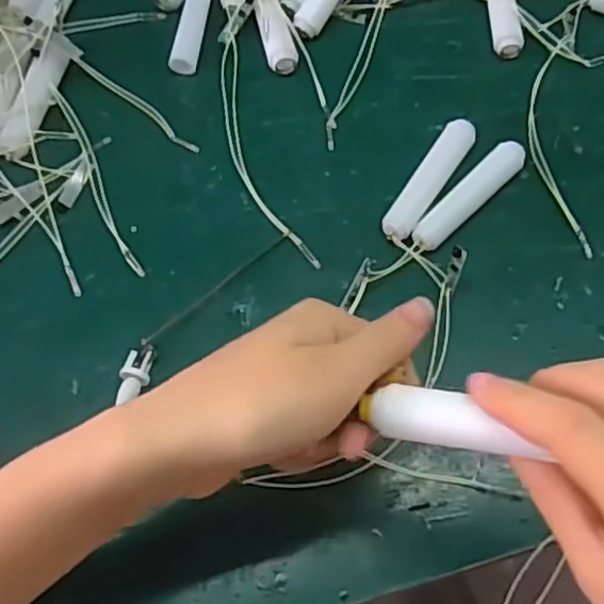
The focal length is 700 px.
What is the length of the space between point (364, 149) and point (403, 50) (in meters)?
0.091

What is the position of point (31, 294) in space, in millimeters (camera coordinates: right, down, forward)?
(-146, -5, 394)

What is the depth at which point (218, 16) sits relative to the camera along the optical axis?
0.469 meters

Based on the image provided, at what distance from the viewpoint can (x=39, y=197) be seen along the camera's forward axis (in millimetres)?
410

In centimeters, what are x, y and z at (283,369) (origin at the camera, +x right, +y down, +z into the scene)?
(-0.6, 2.3, 24.8)

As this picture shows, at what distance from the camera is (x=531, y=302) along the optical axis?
0.389 meters

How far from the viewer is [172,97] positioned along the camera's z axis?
452 mm

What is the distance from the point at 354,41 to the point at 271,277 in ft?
0.607

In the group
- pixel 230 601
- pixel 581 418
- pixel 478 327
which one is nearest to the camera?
pixel 581 418

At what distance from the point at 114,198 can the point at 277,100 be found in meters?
0.120

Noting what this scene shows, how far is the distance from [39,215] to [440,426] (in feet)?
0.894

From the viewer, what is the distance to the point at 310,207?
416 millimetres

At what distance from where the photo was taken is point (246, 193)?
1.381 ft

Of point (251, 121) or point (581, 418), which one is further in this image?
point (251, 121)

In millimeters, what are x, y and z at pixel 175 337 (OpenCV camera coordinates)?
(-66, 18, 377)

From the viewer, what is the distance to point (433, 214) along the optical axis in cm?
40.0

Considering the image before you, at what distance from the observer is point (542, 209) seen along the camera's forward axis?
0.414 metres

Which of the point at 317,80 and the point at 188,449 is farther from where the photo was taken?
the point at 317,80

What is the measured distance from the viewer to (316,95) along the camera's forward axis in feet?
1.464

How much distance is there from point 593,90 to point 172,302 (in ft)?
1.017

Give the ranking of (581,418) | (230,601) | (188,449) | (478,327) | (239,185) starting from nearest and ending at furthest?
(581,418), (188,449), (230,601), (478,327), (239,185)

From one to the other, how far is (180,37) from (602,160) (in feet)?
0.933
